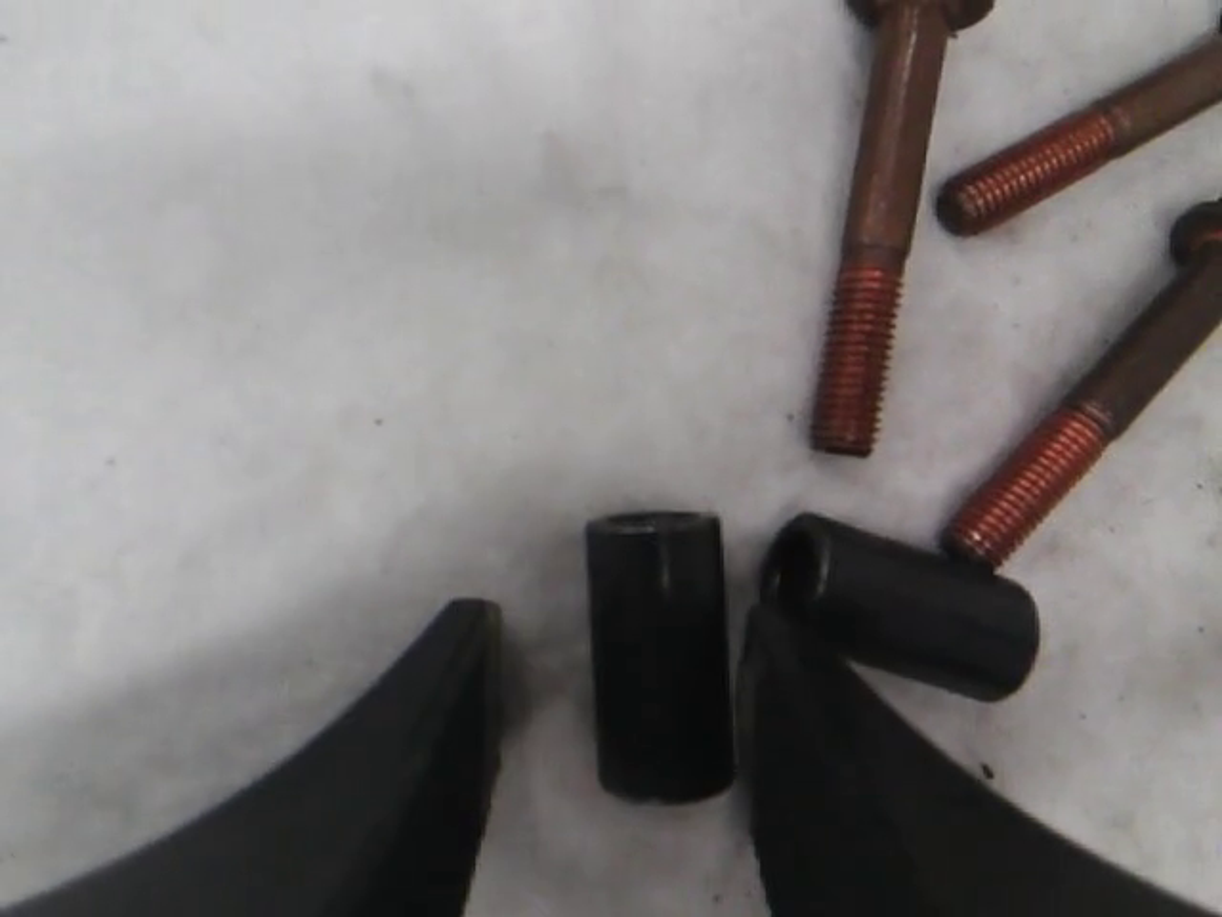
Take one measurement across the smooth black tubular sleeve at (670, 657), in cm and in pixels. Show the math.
Actual size ≈ 1.7 cm
Endpoints: (593, 661), (728, 654)
Apparent size = √((728 - 593)² + (661 - 654)²) = 135 px
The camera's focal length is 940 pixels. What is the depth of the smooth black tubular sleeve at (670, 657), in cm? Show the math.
Depth = focal length × actual size / apparent size = 940 × 1.7 / 135 = 11.8 cm
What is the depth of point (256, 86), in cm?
11.9
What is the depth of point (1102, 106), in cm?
14.1
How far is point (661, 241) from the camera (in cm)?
13.2
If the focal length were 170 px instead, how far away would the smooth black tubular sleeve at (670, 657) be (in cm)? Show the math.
Depth = focal length × actual size / apparent size = 170 × 1.7 / 135 = 2.1 cm
